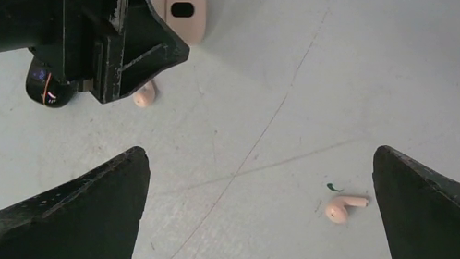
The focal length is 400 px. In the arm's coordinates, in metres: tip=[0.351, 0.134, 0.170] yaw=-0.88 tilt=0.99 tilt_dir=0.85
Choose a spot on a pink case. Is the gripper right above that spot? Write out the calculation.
Pink case: pixel (181, 9)
Going straight down, the gripper lands at: (313, 148)
Offset right in the image ≈ -0.108 m
Offset up in the image ≈ 0.117 m
Image right, in the arm's axes = (cos(yaw), sin(yaw)) = (cos(-0.88), sin(-0.88)) = (0.637, -0.771)
Image up, in the arm's axes = (-sin(yaw), cos(yaw)) = (0.771, 0.637)
Move = offset right × image right + offset up × image up = -0.108 × (0.637, -0.771) + 0.117 × (0.771, 0.637) = (0.021, 0.158) m
Target = tip + move = (0.351, 0.134) + (0.021, 0.158) = (0.372, 0.292) m
Distance to move = √(0.021² + 0.158²) = 0.159 m
Lined up (within 0.02 m)? 0.159 ≥ 0.02, so no
